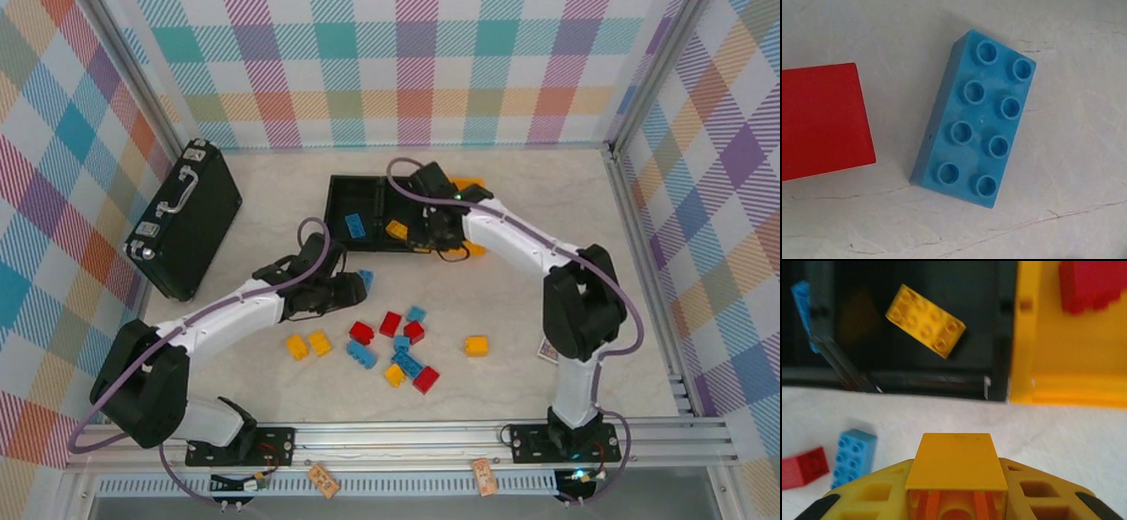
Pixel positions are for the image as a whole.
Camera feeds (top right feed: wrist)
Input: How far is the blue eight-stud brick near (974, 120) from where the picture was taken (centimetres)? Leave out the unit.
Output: 14.7
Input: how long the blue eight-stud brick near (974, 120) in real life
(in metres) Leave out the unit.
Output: 0.062
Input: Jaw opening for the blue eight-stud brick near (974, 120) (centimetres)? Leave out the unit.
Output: 3.5
